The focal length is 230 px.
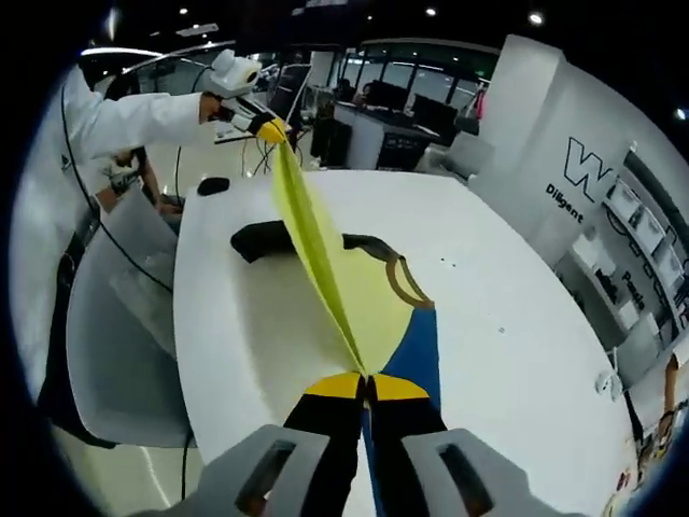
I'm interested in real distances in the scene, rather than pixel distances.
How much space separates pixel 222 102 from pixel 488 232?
856mm

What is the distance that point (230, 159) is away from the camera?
2294 mm

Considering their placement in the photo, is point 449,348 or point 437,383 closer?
point 437,383

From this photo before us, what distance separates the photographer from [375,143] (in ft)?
6.745

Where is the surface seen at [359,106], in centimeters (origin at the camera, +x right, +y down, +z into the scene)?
(1.2, -212.9, 239.4)

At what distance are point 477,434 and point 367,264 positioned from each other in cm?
38.7

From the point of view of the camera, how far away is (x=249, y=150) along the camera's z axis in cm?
257.9

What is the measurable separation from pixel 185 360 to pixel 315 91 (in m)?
5.543

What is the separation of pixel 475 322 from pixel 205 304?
516mm

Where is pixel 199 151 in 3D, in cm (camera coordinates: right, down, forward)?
(-225.9, -169.1, 232.0)

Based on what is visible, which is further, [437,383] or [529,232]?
[529,232]

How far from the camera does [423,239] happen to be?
57.7 cm

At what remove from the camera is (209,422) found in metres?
0.198

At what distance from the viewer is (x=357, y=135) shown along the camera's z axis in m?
2.210

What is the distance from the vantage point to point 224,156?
2317 millimetres

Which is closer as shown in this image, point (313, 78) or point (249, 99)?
point (249, 99)

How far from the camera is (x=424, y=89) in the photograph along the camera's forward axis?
2.971 meters
